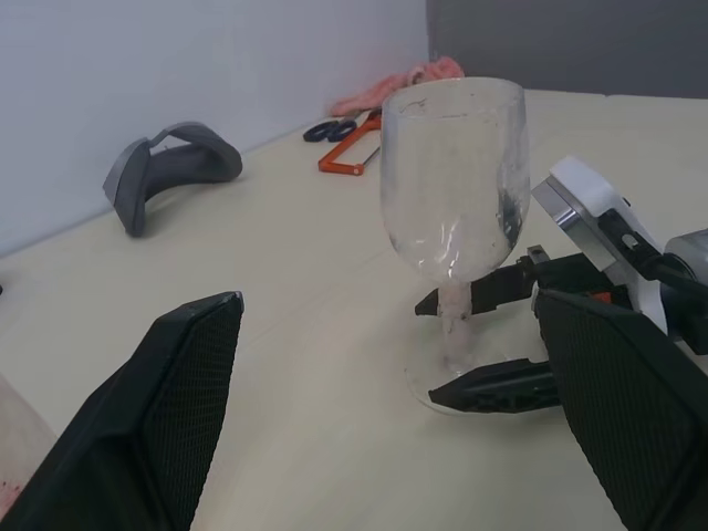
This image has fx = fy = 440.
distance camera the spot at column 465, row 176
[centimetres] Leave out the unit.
18.4

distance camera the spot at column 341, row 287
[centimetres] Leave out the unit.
36.3

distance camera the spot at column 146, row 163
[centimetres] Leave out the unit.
49.8

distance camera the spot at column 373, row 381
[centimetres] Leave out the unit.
27.8

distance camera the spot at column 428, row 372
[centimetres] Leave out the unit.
27.6

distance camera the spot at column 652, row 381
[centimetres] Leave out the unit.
6.4

